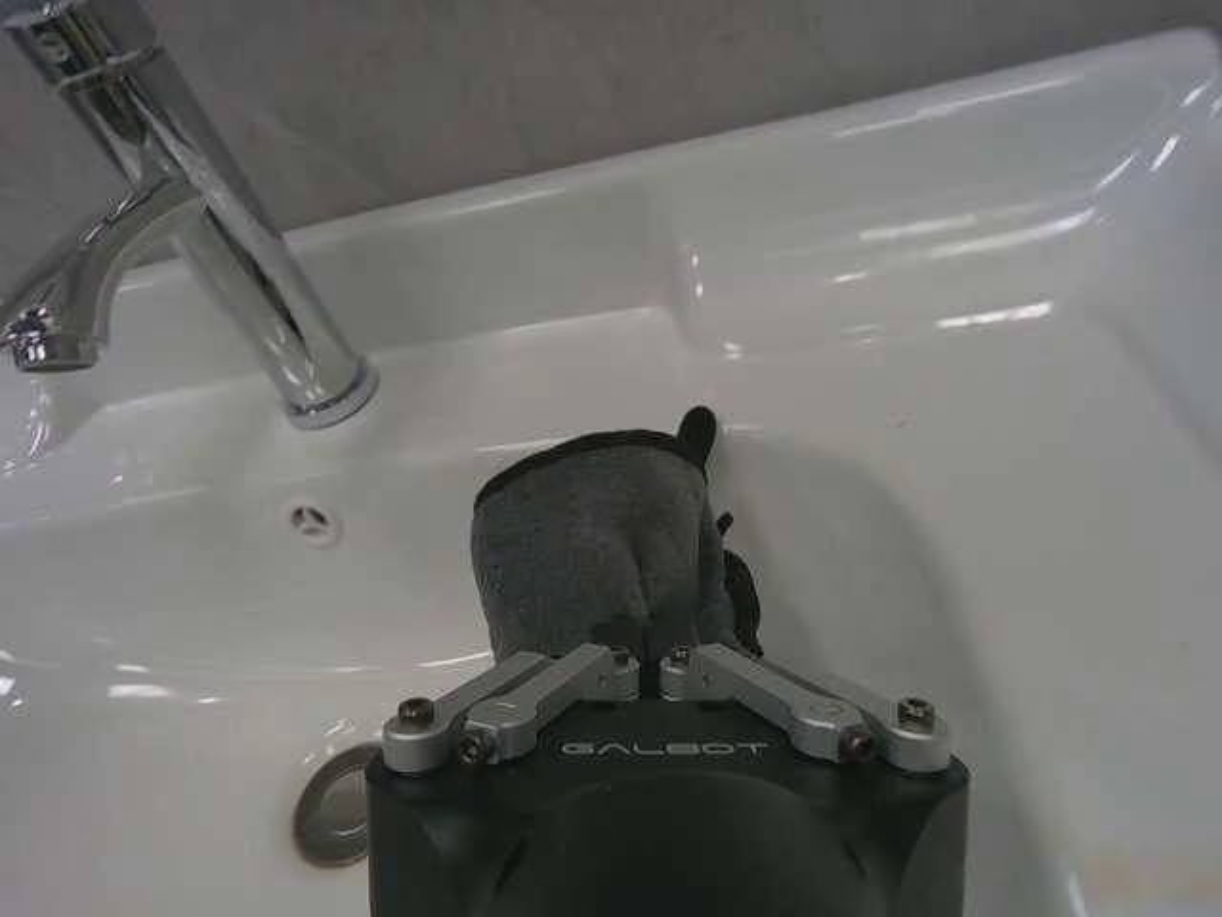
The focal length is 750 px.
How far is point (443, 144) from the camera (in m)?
0.364
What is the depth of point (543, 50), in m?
0.333
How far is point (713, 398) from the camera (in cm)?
31.5
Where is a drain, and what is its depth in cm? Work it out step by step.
Location: (329, 816)
Edge pixels: (326, 866), (339, 754)
Size in pixels = √((339 − 326)² + (866 − 754)²) = 113 px
Real size ≈ 5.1 cm
Depth = focal length × real size / size in pixels = 750 × 5.1 / 113 = 33.8 cm
